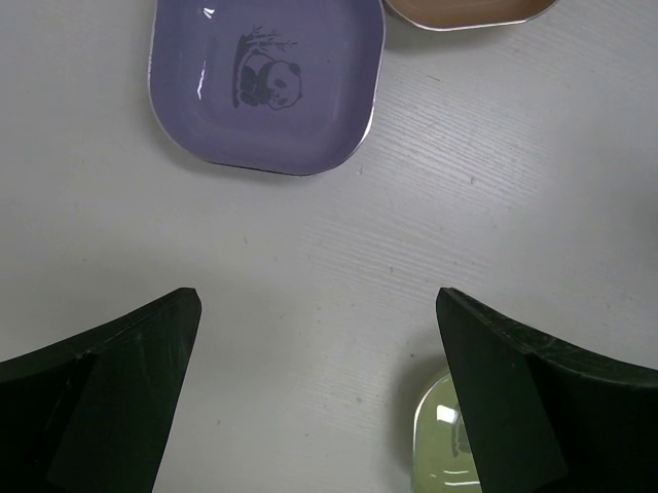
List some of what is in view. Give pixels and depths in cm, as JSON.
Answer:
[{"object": "lilac plate", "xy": [268, 86], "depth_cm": 28.5}]

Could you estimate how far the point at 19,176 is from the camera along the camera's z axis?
27.8cm

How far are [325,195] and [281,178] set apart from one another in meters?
0.035

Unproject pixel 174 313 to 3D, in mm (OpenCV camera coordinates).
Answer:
(-50, 20, 128)

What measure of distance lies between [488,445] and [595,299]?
29.1 cm

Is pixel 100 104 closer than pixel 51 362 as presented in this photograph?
No

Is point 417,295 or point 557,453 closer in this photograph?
point 557,453

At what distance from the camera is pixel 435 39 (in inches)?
11.51

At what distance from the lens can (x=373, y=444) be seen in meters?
0.332

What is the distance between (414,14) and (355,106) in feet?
0.257

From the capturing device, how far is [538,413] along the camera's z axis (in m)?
0.080

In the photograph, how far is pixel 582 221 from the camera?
12.70 inches

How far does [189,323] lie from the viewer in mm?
142

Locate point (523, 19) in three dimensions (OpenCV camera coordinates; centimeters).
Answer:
(13.2, -16.1, 27.5)

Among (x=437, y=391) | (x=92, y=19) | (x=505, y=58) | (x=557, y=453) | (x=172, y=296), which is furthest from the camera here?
(x=437, y=391)

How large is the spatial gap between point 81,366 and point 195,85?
245 mm

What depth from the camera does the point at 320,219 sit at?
30.2cm

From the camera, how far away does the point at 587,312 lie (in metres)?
0.334
